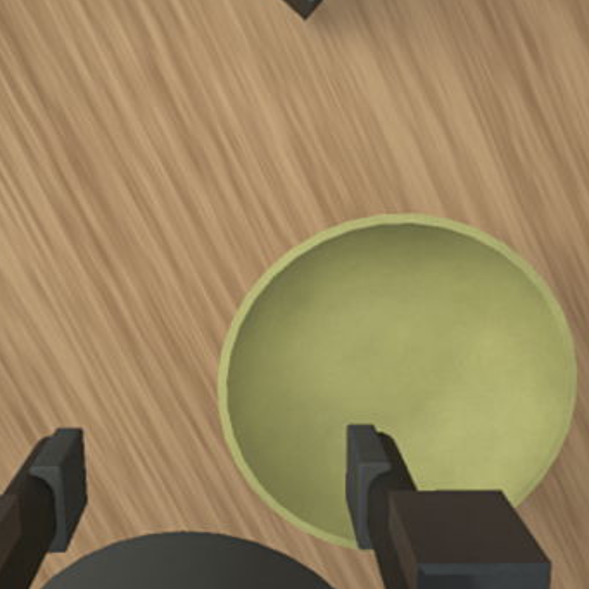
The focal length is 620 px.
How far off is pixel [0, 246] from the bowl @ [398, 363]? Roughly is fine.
154 mm.
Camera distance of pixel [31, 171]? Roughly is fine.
215 mm.
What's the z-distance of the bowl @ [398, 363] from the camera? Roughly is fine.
238 mm.
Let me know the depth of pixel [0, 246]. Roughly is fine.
221 mm.
